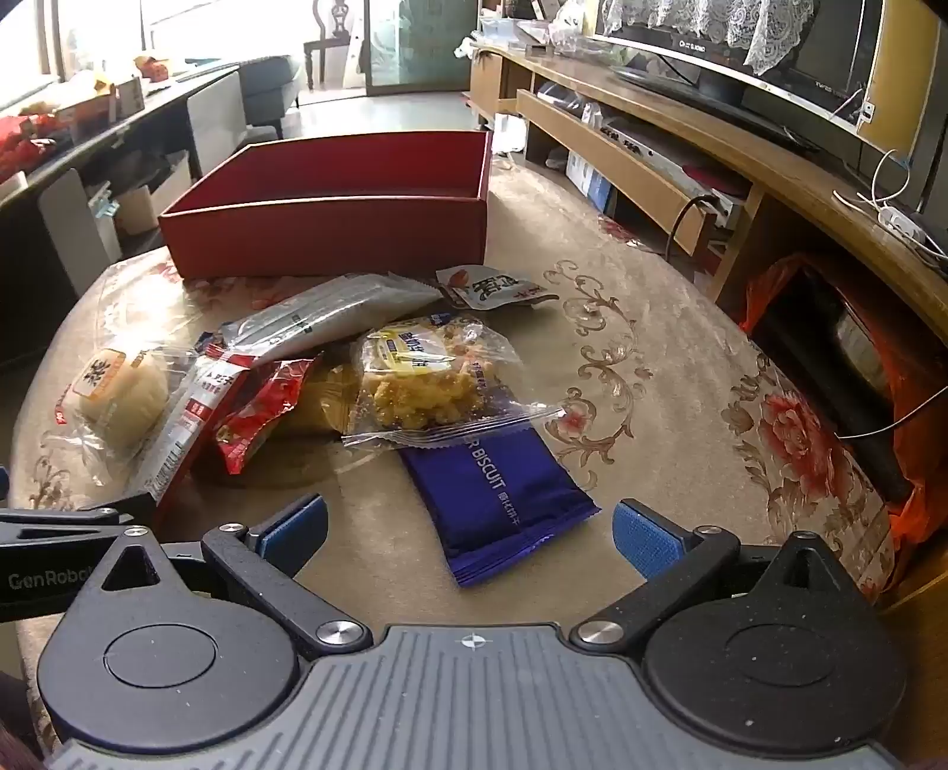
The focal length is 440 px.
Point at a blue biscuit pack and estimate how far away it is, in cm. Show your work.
Location: (498, 496)
Edge pixels: (433, 518), (558, 464)
Span in pixels = √((558 - 433)² + (518 - 464)²) = 136 px
Real span ≈ 6.6 cm
Depth = focal length · real span / span in pixels = 440 · 6.6 / 136 = 21.4 cm
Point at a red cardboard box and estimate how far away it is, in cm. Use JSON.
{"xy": [400, 204], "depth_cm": 27.5}
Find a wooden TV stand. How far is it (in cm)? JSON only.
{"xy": [505, 79], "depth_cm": 106.4}
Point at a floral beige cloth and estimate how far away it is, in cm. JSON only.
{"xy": [679, 418], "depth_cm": 24.9}
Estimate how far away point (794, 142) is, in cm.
42.0
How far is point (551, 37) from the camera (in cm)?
84.8
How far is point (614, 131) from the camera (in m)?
0.543
